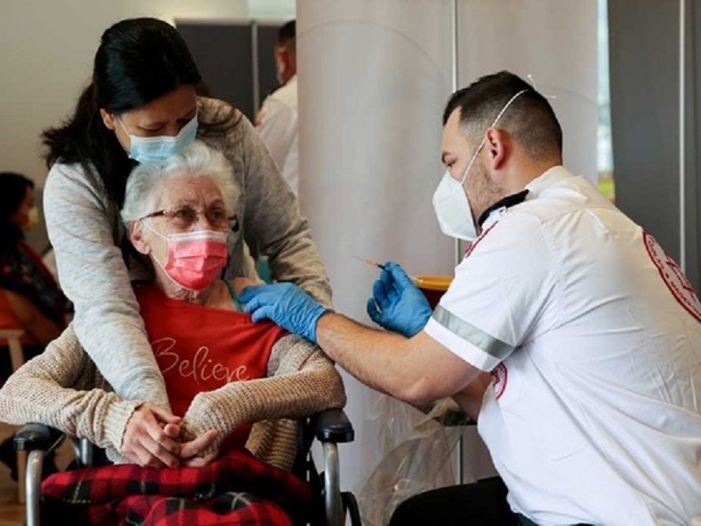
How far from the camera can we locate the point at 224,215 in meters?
2.45

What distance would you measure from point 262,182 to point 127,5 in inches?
257

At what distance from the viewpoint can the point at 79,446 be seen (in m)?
2.41

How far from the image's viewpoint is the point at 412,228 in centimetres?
335

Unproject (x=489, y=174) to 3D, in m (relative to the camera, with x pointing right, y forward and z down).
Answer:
(0.24, 2.22, -0.15)

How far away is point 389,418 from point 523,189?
3.79 ft

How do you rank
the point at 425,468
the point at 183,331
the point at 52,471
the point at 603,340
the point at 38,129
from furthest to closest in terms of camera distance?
the point at 38,129, the point at 52,471, the point at 425,468, the point at 183,331, the point at 603,340

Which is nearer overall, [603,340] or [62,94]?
[603,340]

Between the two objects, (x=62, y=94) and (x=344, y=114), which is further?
(x=62, y=94)

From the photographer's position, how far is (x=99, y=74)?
90.8 inches

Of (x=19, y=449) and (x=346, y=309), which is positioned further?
(x=346, y=309)

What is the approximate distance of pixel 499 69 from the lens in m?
3.36

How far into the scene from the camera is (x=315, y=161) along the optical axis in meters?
3.34

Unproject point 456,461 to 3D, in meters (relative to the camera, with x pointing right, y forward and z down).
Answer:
(0.28, 3.39, 0.52)

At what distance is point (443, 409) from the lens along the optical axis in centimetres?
264

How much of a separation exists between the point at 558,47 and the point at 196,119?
4.30 ft

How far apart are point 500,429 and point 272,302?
0.52 meters

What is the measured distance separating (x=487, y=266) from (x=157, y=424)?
2.04ft

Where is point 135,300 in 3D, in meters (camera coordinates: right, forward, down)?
(-0.40, 2.42, 0.07)

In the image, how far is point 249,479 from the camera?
218 cm

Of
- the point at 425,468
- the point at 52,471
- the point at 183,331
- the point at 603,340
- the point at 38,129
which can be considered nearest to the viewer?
the point at 603,340

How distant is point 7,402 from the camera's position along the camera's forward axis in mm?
2269

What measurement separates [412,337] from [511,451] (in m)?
0.29
